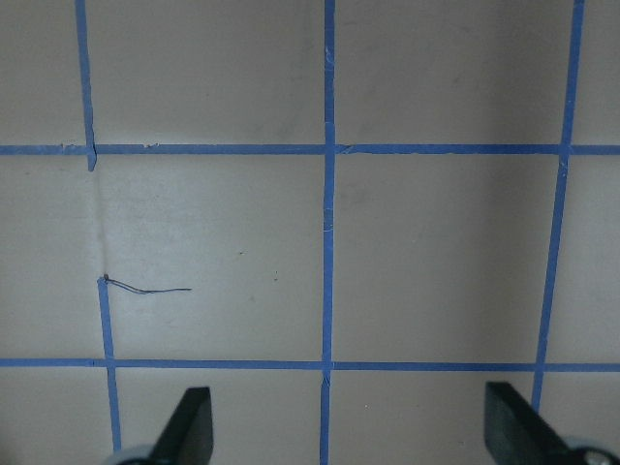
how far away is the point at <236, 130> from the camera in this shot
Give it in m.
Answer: Roughly 0.458 meters.
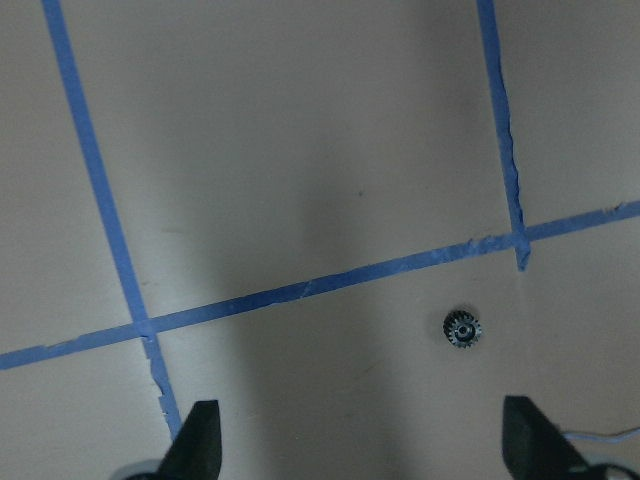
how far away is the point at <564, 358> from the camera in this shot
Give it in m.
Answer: Roughly 0.282 meters.
